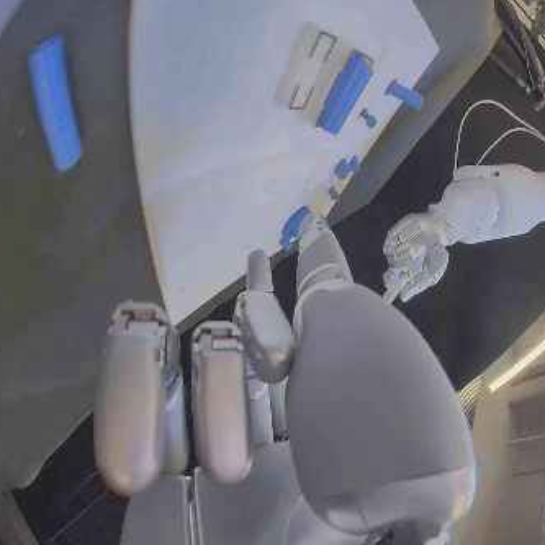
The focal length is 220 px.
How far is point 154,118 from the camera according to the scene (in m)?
0.110

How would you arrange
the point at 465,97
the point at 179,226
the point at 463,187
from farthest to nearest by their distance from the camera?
1. the point at 465,97
2. the point at 463,187
3. the point at 179,226

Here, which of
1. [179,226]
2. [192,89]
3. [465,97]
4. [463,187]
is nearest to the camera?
[192,89]

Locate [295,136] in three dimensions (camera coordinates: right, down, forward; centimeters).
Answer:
(2.0, -11.2, 21.4)

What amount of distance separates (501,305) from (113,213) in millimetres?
1270

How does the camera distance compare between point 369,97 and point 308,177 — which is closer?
point 369,97

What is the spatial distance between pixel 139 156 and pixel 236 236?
6.80 inches

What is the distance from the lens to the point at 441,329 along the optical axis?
0.867 meters

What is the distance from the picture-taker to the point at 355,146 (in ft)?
1.045

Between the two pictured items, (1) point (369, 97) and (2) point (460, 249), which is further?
(2) point (460, 249)

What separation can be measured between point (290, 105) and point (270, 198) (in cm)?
12.3

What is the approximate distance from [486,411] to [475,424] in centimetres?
33.7

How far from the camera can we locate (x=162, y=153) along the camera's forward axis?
13.1cm

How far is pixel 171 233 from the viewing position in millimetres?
192

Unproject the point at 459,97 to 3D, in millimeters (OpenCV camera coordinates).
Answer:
(559, -479, 470)

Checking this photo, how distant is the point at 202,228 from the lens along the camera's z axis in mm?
222

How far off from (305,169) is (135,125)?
0.216 meters

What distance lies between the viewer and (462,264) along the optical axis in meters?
0.738

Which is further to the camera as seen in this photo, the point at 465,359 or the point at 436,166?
the point at 465,359

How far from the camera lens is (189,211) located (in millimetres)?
191

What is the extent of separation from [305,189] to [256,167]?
136 millimetres

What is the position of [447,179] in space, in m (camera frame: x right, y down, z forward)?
(0.584, -0.282, 0.592)

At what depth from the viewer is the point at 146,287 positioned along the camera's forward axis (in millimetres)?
220
